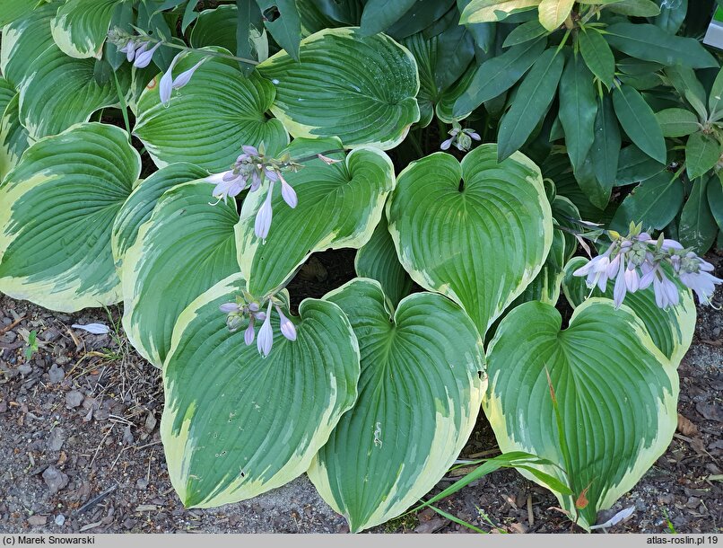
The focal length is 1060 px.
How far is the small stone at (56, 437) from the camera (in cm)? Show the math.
Endpoints: (60, 427), (52, 451)
True size ~ 2.7 cm
Size in the image = sqrt((60 - 52)**2 + (451 - 427)**2) = 25 px
Distance from the camera = focal length * true size / size in the image = 1060 * 2.7 / 25 = 114.5 cm
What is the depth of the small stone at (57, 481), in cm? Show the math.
Endpoints: (47, 467), (62, 489)
True size ~ 2.8 cm
Size in the image = sqrt((62 - 47)**2 + (489 - 467)**2) = 27 px
Distance from the camera = focal length * true size / size in the image = 1060 * 2.8 / 27 = 109.9 cm
